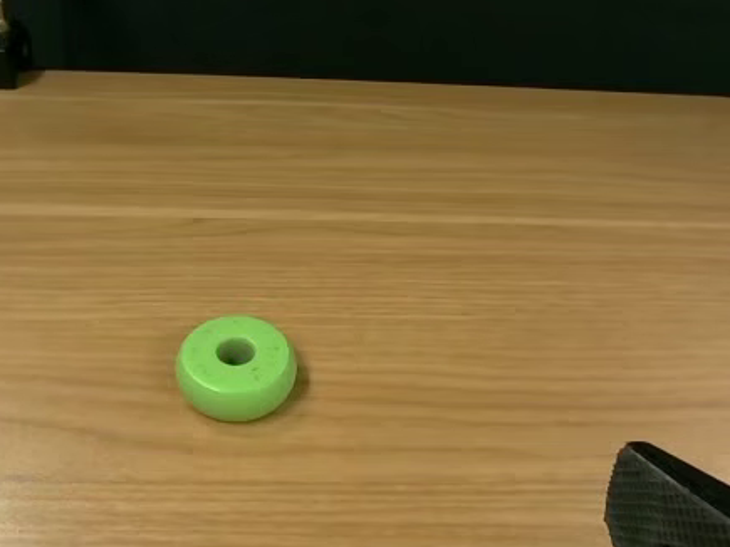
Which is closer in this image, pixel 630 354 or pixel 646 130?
pixel 630 354

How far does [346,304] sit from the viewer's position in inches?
13.76

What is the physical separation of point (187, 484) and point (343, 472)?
63 millimetres

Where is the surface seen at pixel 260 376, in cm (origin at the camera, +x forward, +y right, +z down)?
(27.5, -4.4, 4.4)

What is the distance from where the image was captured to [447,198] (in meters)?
0.45

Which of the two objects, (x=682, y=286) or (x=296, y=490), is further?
(x=682, y=286)

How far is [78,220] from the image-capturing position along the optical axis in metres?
0.38

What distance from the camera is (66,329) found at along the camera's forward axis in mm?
309

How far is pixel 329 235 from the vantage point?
398 millimetres

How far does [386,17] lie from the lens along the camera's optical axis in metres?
0.64

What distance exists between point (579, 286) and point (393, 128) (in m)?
0.21

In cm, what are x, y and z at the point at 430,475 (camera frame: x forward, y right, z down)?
(27.3, 2.6, 8.2)

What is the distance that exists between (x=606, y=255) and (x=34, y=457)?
1.097ft

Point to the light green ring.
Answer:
[203, 371]

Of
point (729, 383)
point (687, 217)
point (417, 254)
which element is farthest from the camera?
point (687, 217)

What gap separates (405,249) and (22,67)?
0.40 m

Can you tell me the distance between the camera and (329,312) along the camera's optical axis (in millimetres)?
343

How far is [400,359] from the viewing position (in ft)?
1.06
